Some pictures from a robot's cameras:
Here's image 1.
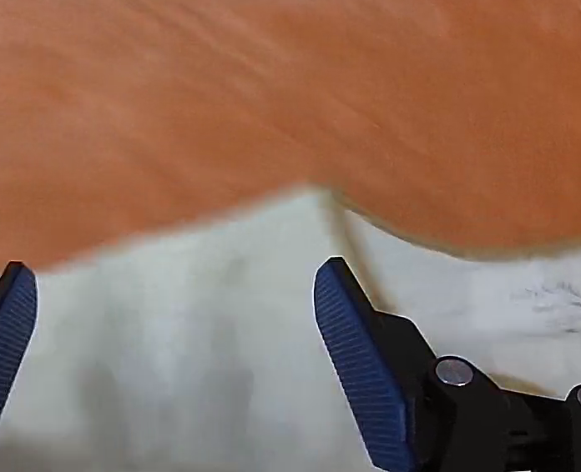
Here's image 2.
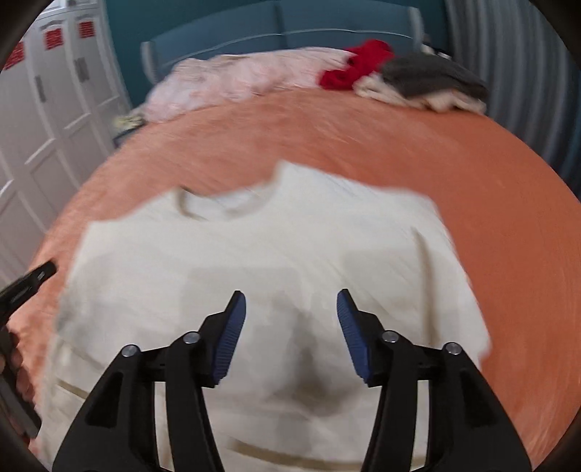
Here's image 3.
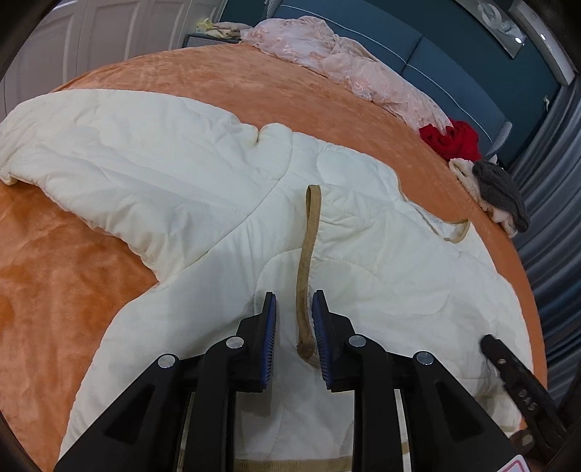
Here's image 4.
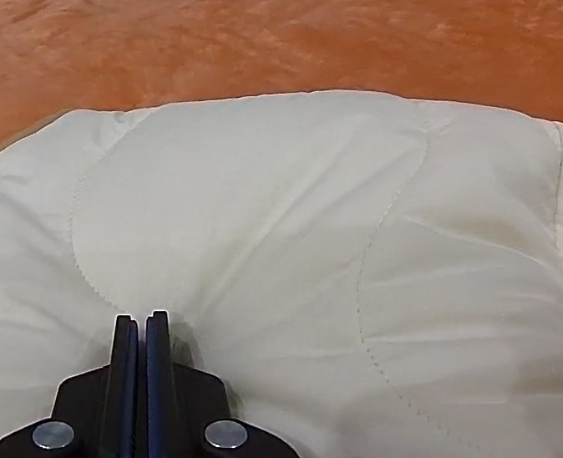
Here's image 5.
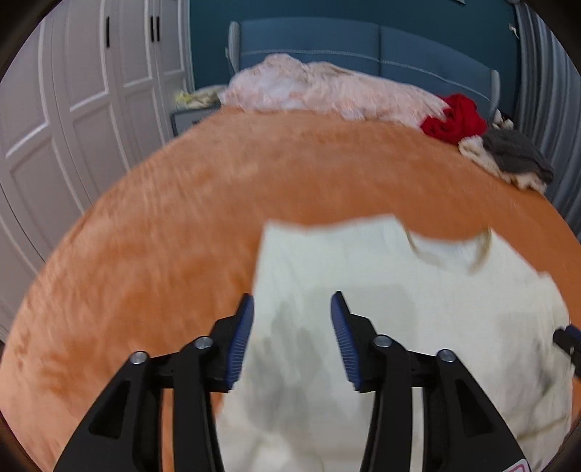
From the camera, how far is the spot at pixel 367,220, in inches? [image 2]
about 9.2in
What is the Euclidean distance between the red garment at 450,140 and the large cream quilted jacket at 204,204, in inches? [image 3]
about 46.4in
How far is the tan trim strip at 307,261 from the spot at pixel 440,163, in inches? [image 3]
about 35.2in
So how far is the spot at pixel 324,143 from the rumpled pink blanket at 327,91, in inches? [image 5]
about 19.2in
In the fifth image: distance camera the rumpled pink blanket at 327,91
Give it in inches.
about 33.4in
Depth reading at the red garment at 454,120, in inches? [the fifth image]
about 29.3in
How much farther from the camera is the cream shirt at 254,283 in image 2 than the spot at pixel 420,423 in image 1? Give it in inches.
5.1in
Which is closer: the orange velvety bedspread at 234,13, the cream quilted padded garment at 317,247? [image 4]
the cream quilted padded garment
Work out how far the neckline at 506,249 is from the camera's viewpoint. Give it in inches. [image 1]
about 8.1in
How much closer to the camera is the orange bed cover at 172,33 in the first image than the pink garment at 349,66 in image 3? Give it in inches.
19.7in
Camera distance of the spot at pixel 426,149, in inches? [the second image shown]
about 15.2in
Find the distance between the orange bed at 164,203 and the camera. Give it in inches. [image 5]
about 14.6in
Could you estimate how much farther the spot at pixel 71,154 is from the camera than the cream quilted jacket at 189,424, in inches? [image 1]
about 2.7in
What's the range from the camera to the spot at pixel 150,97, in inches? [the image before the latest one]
about 11.1in
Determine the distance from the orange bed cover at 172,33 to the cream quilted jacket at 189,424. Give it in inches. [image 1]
about 8.3in
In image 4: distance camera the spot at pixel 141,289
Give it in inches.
about 5.1in
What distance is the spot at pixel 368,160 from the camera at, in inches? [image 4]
about 5.3in
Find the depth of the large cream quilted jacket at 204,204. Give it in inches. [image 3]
about 4.8in
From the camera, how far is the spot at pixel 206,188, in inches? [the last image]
about 16.0in
